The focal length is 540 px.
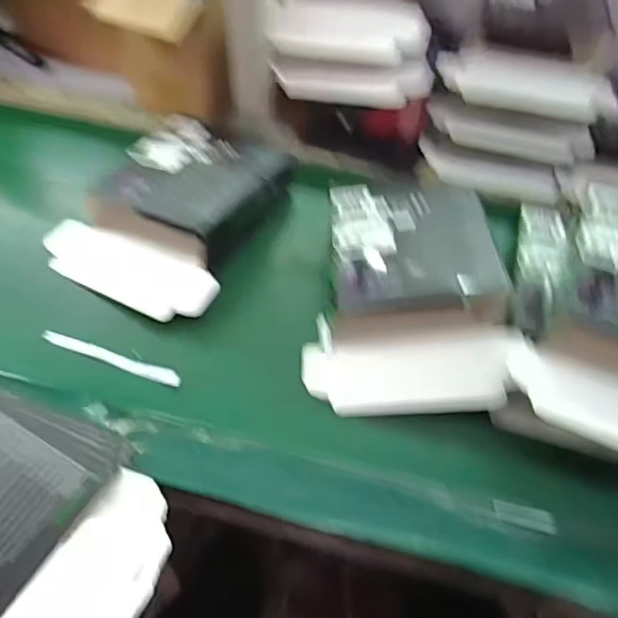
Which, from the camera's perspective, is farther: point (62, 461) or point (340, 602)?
point (340, 602)

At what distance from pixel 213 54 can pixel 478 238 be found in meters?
0.391

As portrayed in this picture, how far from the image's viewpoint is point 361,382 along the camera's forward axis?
0.509 meters

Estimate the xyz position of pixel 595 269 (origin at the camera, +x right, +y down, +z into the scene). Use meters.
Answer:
(0.253, -0.035, 0.478)

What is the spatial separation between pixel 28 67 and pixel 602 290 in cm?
87.2

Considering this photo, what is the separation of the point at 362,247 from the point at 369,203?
0.061m

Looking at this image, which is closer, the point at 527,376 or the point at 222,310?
the point at 527,376

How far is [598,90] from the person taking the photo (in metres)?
0.648

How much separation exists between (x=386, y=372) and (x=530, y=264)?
0.190 metres

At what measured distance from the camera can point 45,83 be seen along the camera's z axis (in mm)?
845

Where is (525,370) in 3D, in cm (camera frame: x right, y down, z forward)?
(19.1, 5.5, 47.5)

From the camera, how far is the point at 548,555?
0.425 meters

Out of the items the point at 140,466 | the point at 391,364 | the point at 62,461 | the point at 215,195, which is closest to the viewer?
the point at 62,461

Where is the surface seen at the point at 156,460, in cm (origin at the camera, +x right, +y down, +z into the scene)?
(-12.8, 12.8, 45.6)

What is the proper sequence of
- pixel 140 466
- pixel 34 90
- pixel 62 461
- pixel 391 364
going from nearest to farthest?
pixel 62 461, pixel 140 466, pixel 391 364, pixel 34 90

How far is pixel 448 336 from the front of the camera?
0.518 m

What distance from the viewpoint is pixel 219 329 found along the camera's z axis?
1.794 ft

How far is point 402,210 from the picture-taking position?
567 millimetres

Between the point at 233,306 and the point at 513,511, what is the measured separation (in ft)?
1.062

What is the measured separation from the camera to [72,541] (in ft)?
1.264

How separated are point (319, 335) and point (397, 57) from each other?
1.172 feet

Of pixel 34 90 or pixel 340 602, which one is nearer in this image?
pixel 34 90

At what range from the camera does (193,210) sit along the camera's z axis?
0.560 metres
